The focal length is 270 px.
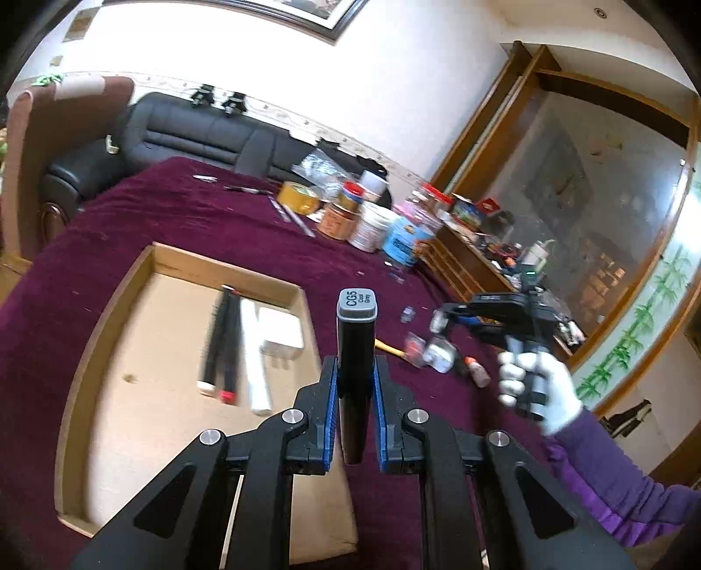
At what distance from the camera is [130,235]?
27.0cm

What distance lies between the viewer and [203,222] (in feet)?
1.285

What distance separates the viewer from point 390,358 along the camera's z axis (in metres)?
0.381

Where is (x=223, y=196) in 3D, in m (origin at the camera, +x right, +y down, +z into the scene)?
(-0.278, -0.217, 0.504)

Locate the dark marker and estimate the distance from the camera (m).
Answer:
(355, 350), 0.094 m

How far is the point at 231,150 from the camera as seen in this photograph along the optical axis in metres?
1.190

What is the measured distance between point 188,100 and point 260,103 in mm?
451

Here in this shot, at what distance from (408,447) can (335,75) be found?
1.849 m

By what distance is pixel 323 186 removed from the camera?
136.5 cm

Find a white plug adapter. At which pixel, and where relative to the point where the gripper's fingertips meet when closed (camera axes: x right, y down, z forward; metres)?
(280,329), offset (-0.077, -0.001, 0.150)

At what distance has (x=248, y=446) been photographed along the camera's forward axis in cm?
6.6

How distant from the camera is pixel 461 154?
1.560m

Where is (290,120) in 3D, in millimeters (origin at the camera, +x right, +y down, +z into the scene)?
(-382, -1094, 1382)

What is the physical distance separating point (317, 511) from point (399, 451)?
167 mm

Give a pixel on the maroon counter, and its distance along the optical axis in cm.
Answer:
(175, 210), 37.1 cm

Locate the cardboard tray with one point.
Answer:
[109,315]

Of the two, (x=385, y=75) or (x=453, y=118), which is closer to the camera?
(x=385, y=75)

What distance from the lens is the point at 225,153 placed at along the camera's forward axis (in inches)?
46.53

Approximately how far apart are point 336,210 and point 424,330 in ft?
1.036

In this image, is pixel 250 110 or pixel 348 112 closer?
pixel 250 110

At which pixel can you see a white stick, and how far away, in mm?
[252,350], 249 mm

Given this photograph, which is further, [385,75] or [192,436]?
[385,75]
